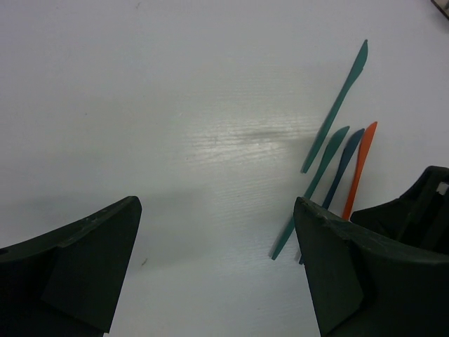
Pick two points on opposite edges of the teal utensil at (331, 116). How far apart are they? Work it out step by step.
True size: about 18.0 cm
Opposite edges: (304, 172), (367, 47)
Apparent size = sqrt((367 - 304)^2 + (172 - 47)^2) = 140 px
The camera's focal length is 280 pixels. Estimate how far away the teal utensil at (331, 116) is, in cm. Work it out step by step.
Distance from the camera = focal length * true size / apparent size = 280 * 18.0 / 140 = 36.0 cm
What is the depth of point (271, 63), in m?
0.31
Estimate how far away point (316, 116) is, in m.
0.33
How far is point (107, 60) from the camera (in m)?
0.27
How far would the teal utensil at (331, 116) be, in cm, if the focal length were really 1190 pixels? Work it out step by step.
Distance from the camera = focal length * true size / apparent size = 1190 * 18.0 / 140 = 153.0 cm
